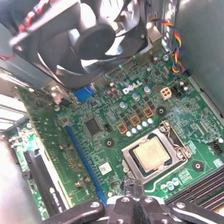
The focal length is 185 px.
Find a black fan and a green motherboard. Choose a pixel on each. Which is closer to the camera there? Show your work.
Black fan: pixel (97, 39), depth ≈ 14.7 cm
Green motherboard: pixel (113, 118), depth ≈ 24.2 cm
Compare the depths: 14.7 < 24.2
Closer to the camera: black fan
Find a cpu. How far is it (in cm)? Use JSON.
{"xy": [153, 154], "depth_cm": 21.8}
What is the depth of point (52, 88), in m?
0.236
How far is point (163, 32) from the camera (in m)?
0.242
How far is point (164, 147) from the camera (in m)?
0.218
